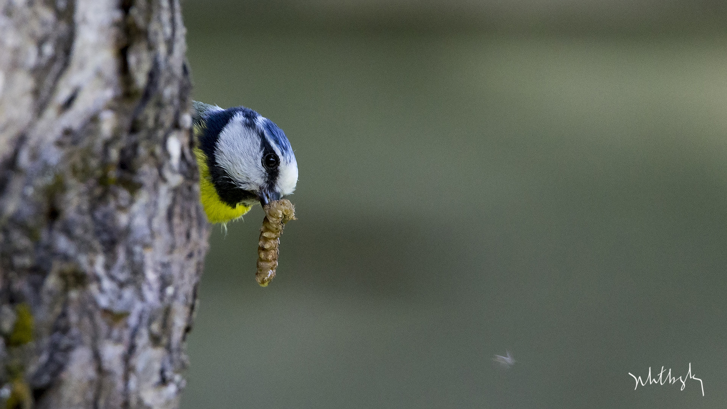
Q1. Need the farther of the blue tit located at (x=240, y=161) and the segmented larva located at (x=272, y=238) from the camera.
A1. blue tit

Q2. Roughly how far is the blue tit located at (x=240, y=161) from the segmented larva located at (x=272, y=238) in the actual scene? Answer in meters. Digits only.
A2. 0.043

